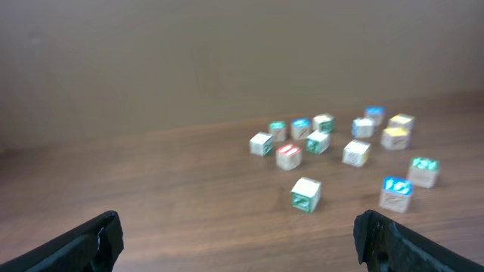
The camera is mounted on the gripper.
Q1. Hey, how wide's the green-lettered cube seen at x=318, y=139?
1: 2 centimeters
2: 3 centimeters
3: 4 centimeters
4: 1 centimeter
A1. 3

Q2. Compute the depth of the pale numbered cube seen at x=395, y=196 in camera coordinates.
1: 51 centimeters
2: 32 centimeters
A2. 2

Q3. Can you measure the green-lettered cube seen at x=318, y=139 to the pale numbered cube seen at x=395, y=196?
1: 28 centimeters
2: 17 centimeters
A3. 2

